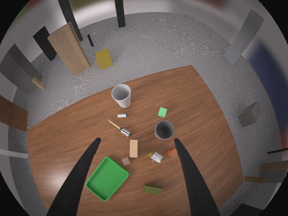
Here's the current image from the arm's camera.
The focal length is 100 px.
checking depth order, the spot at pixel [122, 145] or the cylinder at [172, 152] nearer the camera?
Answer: cylinder at [172, 152]
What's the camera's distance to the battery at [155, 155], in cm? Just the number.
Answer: 36.3
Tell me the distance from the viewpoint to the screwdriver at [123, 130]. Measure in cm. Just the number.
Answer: 41.4
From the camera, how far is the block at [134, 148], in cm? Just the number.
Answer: 36.9
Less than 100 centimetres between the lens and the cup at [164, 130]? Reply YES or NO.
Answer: YES
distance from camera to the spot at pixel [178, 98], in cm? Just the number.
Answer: 49.6
